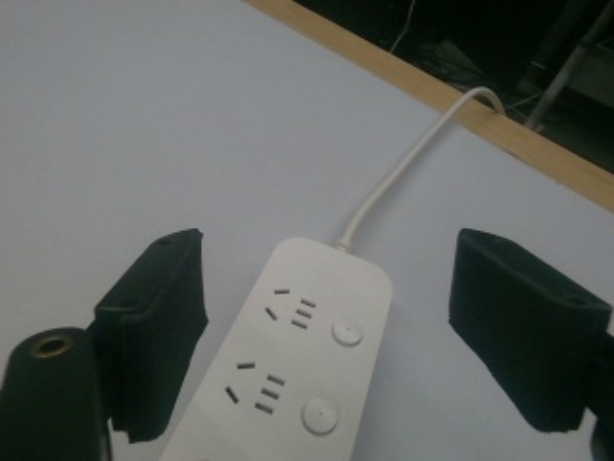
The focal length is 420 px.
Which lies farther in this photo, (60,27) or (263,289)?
(60,27)

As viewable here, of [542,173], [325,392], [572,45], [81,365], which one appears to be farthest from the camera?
[572,45]

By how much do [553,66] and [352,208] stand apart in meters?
1.723

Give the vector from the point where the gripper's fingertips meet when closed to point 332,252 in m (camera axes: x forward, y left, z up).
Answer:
(0.116, -0.012, -0.006)

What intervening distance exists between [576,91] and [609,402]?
1774 millimetres

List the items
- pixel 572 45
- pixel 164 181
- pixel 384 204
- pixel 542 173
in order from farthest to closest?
1. pixel 572 45
2. pixel 542 173
3. pixel 384 204
4. pixel 164 181

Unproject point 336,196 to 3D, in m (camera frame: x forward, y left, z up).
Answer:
(0.304, -0.021, 0.024)

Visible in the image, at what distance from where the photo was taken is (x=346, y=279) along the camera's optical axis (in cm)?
21.8

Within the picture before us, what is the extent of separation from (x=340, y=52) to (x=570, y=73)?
4.383ft

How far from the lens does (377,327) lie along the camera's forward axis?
203mm

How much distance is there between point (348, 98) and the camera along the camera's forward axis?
39.4cm

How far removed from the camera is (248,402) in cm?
16.9

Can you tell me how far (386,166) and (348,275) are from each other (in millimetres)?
146

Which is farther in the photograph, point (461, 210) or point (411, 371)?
point (461, 210)

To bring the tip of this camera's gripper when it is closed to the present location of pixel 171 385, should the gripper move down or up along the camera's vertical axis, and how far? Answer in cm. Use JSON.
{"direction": "down", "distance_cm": 2.3}

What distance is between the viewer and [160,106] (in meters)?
0.336

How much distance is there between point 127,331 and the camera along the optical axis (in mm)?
66

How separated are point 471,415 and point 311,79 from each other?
0.318 m

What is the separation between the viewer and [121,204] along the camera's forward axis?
0.262 metres

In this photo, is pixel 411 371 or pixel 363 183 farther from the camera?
pixel 363 183

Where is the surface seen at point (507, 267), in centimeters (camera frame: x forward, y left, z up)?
(8.7, -4.0, -0.8)

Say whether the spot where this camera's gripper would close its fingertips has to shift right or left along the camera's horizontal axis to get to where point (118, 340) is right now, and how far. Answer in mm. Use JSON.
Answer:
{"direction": "left", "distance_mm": 33}

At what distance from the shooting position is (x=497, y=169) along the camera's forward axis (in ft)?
1.184

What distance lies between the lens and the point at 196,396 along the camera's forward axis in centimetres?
16.6

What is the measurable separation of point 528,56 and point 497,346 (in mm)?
1929

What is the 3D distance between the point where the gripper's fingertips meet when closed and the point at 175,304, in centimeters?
4.4

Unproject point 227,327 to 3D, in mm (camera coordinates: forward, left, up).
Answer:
(222, 43, -52)
